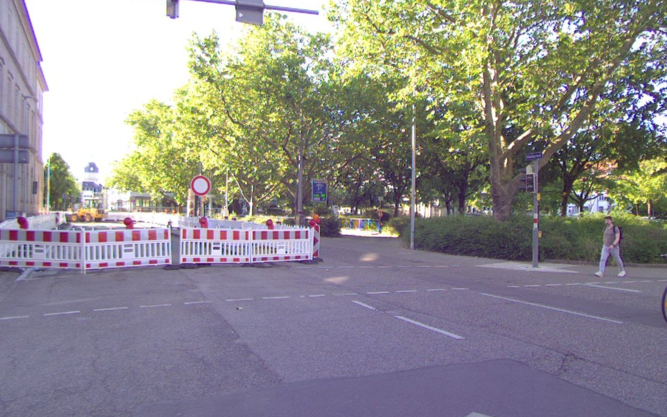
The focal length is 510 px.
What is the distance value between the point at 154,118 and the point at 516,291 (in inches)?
2775

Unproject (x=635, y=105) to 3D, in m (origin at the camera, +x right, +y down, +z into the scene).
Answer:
(16.63, -5.45, 29.05)

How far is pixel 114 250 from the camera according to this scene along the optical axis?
65.6 feet

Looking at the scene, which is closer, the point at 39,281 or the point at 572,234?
the point at 39,281

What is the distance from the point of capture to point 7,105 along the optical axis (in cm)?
2929

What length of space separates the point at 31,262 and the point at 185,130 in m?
34.3

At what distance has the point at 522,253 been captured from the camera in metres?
18.2

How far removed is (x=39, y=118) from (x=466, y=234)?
4699 cm

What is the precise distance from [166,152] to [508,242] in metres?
51.5

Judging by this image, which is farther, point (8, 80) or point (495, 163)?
point (8, 80)

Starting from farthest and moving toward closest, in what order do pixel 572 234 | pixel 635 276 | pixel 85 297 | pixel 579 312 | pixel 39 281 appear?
pixel 572 234 → pixel 635 276 → pixel 39 281 → pixel 85 297 → pixel 579 312

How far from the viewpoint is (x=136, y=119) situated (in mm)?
72775

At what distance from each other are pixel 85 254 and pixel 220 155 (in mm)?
24848

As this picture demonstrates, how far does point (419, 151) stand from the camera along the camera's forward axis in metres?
37.2

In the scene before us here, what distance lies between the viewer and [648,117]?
1030 inches

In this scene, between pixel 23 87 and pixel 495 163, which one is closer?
pixel 495 163

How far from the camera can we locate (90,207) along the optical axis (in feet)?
197

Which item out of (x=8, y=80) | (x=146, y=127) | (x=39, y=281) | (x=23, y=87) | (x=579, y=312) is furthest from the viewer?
(x=146, y=127)

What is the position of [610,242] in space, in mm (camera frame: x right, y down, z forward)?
(7867, 946, 14938)

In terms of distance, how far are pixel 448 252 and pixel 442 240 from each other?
0.58 m

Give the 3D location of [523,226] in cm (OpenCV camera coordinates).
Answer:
(685, 62, 1888)

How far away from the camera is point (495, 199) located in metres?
19.7

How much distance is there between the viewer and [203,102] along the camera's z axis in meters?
33.9
